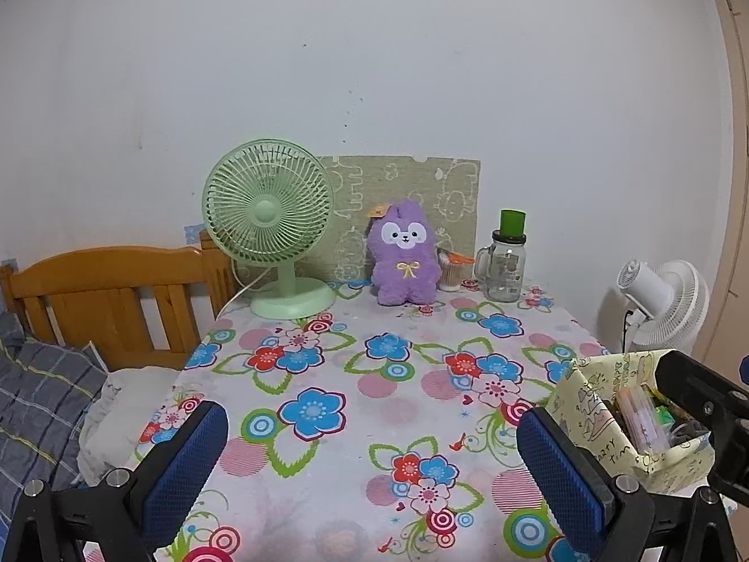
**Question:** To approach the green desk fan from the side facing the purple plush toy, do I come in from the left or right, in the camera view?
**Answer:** right

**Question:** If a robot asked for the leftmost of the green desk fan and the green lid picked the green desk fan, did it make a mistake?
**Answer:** no

